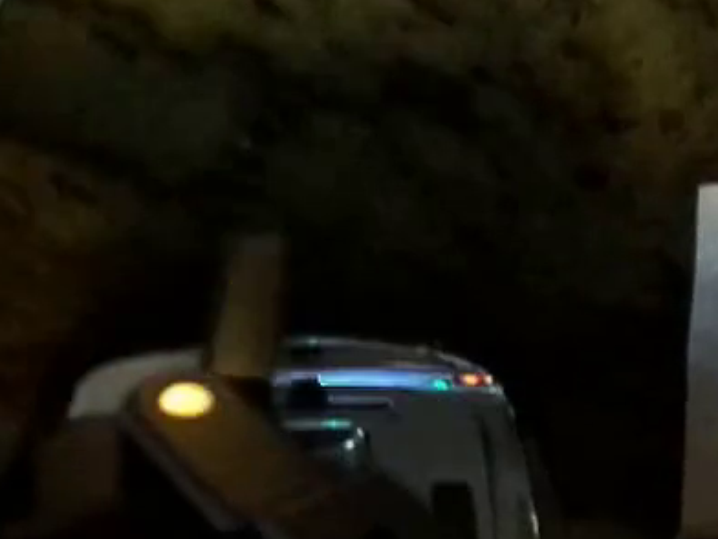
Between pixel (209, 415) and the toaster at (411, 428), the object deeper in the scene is the toaster at (411, 428).
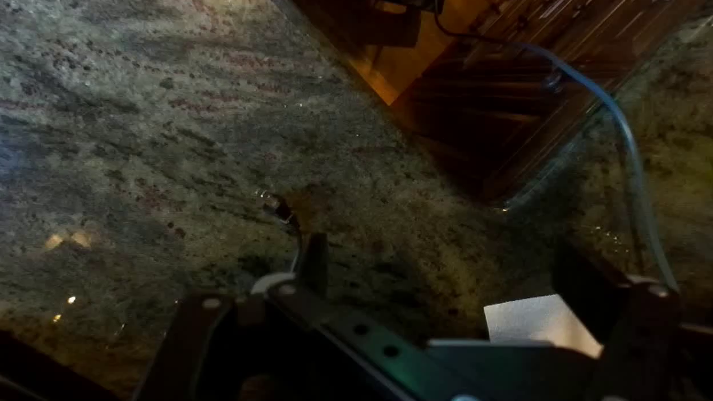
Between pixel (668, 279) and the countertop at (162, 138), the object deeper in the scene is pixel (668, 279).
